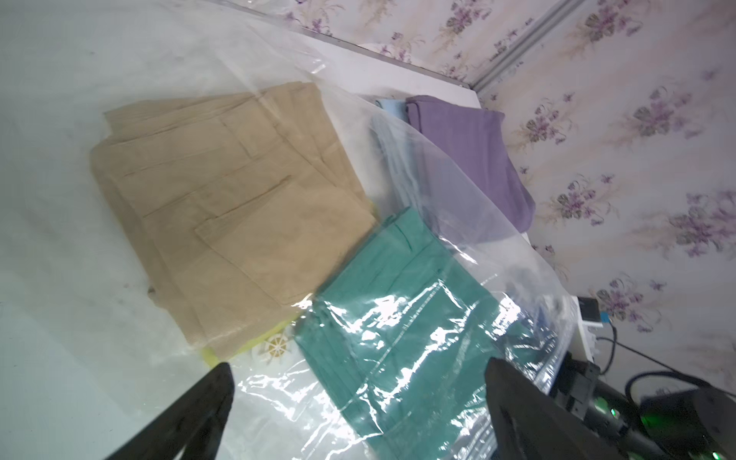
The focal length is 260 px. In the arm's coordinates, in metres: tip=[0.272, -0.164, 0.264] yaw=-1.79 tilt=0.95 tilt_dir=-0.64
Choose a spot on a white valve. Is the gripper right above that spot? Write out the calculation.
White valve: pixel (277, 347)
Spot straight below the gripper: (257, 346)
Offset right in the image: about 0.023 m
Offset up in the image: about -0.001 m
Image right, in the arm's axes = (cos(yaw), sin(yaw)) = (cos(-1.79), sin(-1.79)) = (-0.217, -0.976)
Image up, in the arm's axes = (-sin(yaw), cos(yaw)) = (0.976, -0.217)
Move = offset right * image right + offset up * image up = 0.023 * (-0.217, -0.976) + (-0.001) * (0.976, -0.217) = (-0.006, -0.022) m
New position = tip + move = (0.272, -0.164) + (-0.006, -0.022) = (0.266, -0.186) m
Length of the move = sqrt((-0.006)^2 + (-0.022)^2) = 0.023 m
Lined up (within 0.02 m)? 0.023 >= 0.02, so no
